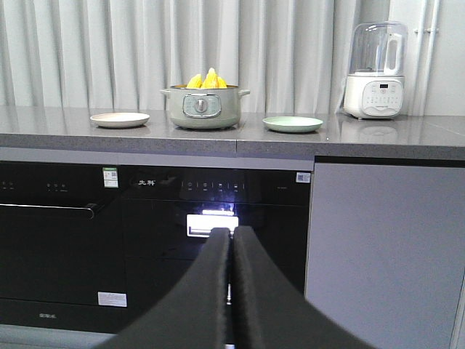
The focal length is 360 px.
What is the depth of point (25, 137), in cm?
110.2
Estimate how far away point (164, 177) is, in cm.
109.9
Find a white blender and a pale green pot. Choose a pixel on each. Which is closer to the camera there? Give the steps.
White blender: pixel (373, 73), depth ≈ 141.1 cm
Pale green pot: pixel (202, 107), depth ≈ 117.4 cm
Comparison: 117.4 < 141.1
Answer: pale green pot
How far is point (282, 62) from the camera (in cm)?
160.8
